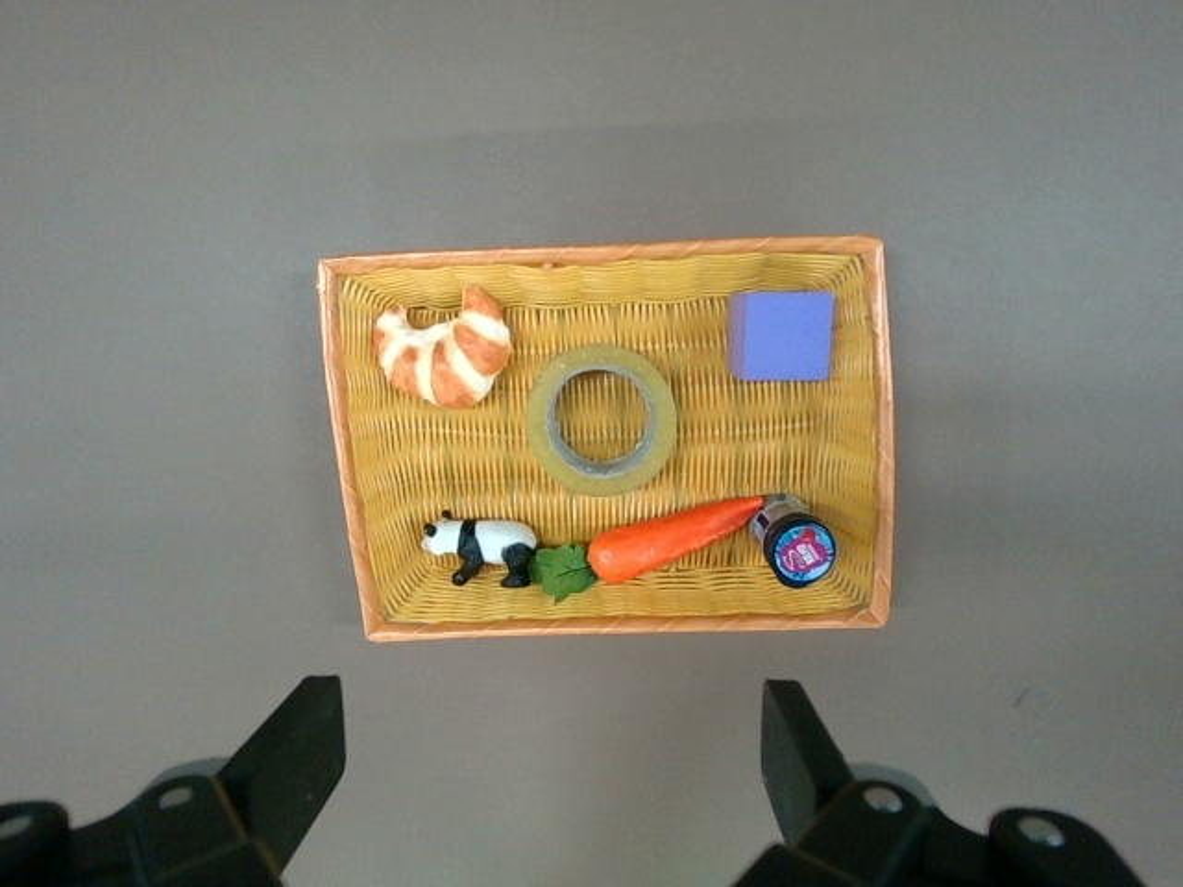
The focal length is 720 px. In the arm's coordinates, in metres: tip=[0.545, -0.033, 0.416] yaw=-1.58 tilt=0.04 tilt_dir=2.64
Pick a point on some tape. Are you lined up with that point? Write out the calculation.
Tape: pixel (585, 475)
Going straight down, the gripper lands at: (593, 473)
Error right in the picture ≈ -0.007 m
Error up in the picture ≈ -0.001 m
Picture right, in the arm's axes = (cos(yaw), sin(yaw)) = (cos(-1.58), sin(-1.58)) = (-0.009, -1.000)
Picture up, in the arm's axes = (-sin(yaw), cos(yaw)) = (1.000, -0.009)
Move = error right × picture right + error up × picture up = -0.007 × (-0.009, -1.000) + (-0.001) × (1.000, -0.009) = (-0.001, 0.007) m
New position = tip + move = (0.545, -0.033) + (-0.001, 0.007) = (0.544, -0.026) m
Length of the move = √((-0.001)² + 0.007²) = 0.007 m
Lined up (within 0.02 m)? 0.007 < 0.02, so yes
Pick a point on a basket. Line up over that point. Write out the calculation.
Basket: pixel (816, 442)
Going straight down, the gripper lands at: (593, 473)
Error right in the picture ≈ 0.174 m
Error up in the picture ≈ 0.017 m
Picture right, in the arm's axes = (cos(yaw), sin(yaw)) = (cos(-1.58), sin(-1.58)) = (-0.009, -1.000)
Picture up, in the arm's axes = (-sin(yaw), cos(yaw)) = (1.000, -0.009)
Move = error right × picture right + error up × picture up = 0.174 × (-0.009, -1.000) + 0.017 × (1.000, -0.009) = (0.015, -0.174) m
New position = tip + move = (0.545, -0.033) + (0.015, -0.174) = (0.560, -0.207) m
Length of the move = √(0.015² + (-0.174)²) = 0.175 m
Lined up to begin with (within 0.02 m)? 0.175 ≥ 0.02, so no
